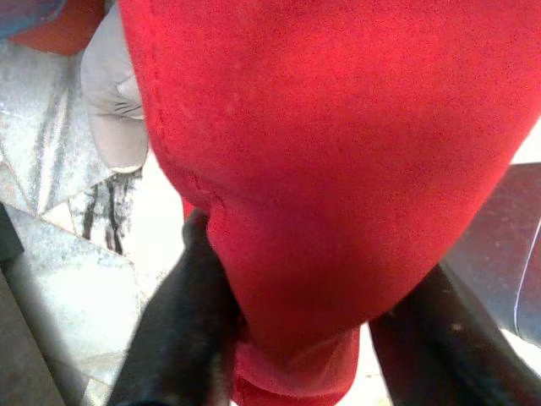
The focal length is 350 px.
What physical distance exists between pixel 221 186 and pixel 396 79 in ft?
0.105

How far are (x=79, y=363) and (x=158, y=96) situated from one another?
857 mm

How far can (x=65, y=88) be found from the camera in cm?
67.5

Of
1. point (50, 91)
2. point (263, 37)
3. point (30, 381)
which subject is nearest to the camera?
point (263, 37)

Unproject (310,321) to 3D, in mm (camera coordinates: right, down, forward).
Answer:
(7, 22, 62)

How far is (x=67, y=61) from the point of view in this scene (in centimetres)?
67.0

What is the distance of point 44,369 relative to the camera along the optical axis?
0.639 m

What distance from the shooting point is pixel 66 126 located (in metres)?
0.680

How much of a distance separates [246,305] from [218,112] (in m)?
0.034

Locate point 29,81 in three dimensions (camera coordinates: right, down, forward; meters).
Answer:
(-0.488, -0.243, 0.682)

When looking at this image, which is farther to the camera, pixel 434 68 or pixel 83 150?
pixel 83 150

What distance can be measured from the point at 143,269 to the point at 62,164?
0.268m

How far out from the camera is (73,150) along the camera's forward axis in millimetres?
683

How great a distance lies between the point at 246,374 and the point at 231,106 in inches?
2.62

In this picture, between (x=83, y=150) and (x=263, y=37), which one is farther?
(x=83, y=150)

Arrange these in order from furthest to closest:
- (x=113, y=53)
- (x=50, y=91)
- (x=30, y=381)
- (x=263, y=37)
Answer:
1. (x=50, y=91)
2. (x=30, y=381)
3. (x=113, y=53)
4. (x=263, y=37)

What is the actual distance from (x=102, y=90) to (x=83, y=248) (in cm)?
35.7

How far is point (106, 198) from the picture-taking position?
26.86 inches

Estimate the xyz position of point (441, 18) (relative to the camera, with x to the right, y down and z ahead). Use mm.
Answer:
(24, -26, 48)

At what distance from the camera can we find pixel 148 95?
57 millimetres

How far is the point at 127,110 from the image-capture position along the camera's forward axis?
0.539 meters

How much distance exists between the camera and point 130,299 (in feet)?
2.287
